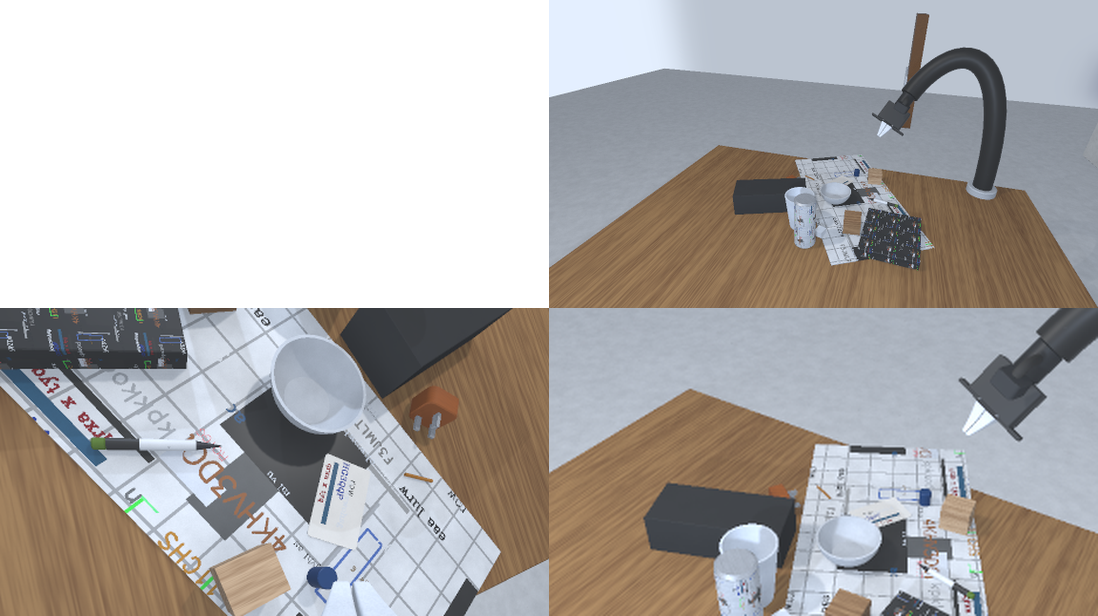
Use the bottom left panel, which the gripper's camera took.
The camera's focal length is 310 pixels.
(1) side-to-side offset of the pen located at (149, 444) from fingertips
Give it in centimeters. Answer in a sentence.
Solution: With respect to the gripper tips, the lateral displacement of the pen located at (149, 444) is 13.9 cm to the left.
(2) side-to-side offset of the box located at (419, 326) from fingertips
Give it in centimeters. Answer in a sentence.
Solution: With respect to the gripper tips, the lateral displacement of the box located at (419, 326) is 9.5 cm to the right.
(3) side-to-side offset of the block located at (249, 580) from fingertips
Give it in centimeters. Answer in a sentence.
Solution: With respect to the gripper tips, the lateral displacement of the block located at (249, 580) is 5.5 cm to the left.
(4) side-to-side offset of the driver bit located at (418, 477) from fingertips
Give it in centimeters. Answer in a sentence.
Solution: With respect to the gripper tips, the lateral displacement of the driver bit located at (418, 477) is 11.0 cm to the right.
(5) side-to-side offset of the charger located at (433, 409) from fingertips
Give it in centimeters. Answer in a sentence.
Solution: With respect to the gripper tips, the lateral displacement of the charger located at (433, 409) is 12.3 cm to the right.
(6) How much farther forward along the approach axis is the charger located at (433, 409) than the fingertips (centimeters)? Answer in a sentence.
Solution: Counting only the direction the gripper points, the charger located at (433, 409) is ahead of the jaw tips by 26.8 cm.
